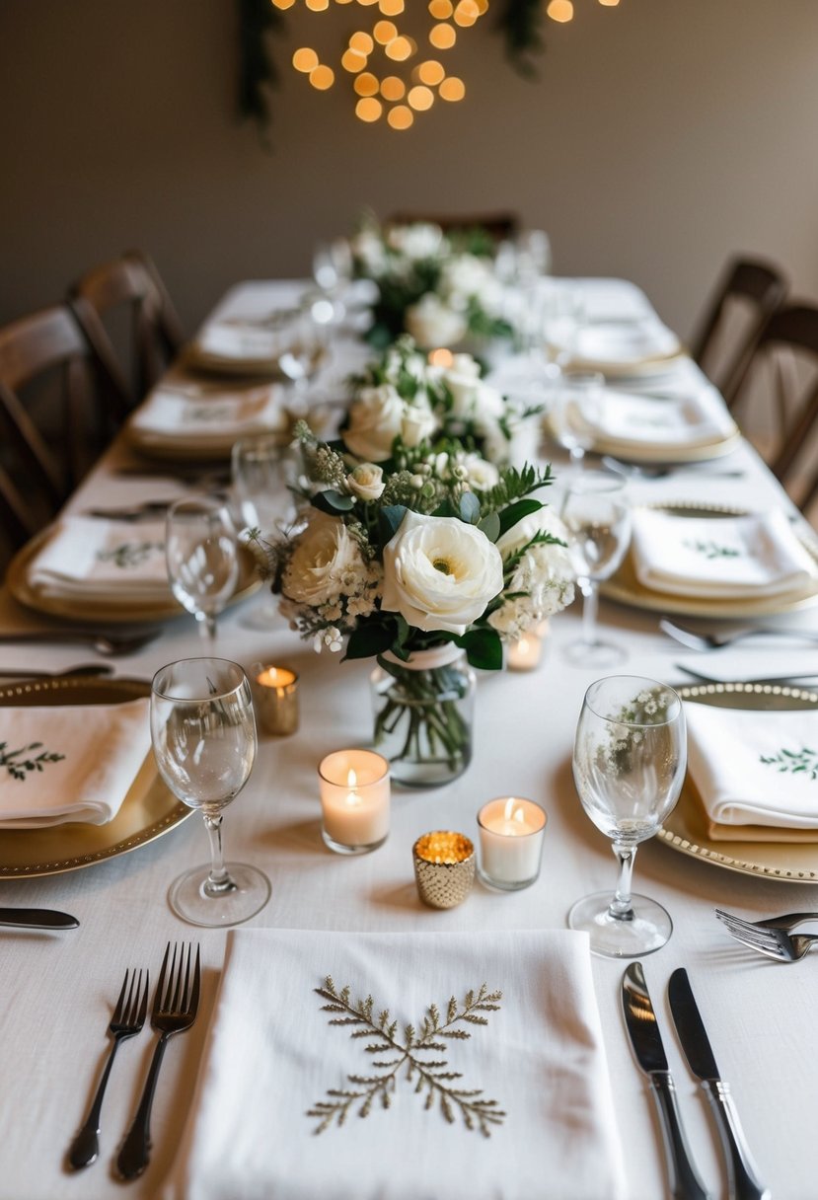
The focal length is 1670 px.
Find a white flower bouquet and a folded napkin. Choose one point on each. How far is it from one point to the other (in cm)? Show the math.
White flower bouquet: pixel (421, 581), depth ≈ 115.6 cm
Folded napkin: pixel (721, 555), depth ≈ 163.3 cm
Gap across the image ≈ 29.8 cm
Depth gap = 163.3 − 115.6 = 47.7 cm
Total distance = √(gap across the image² + depth gap²) = √(29.8² + 47.7²) = 56.2 cm
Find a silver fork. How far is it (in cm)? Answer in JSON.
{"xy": [165, 1023], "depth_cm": 109.3}
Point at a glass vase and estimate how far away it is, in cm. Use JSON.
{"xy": [424, 715], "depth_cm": 130.9}
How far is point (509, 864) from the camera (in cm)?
119.6
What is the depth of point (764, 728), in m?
1.318
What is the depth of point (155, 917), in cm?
118.4
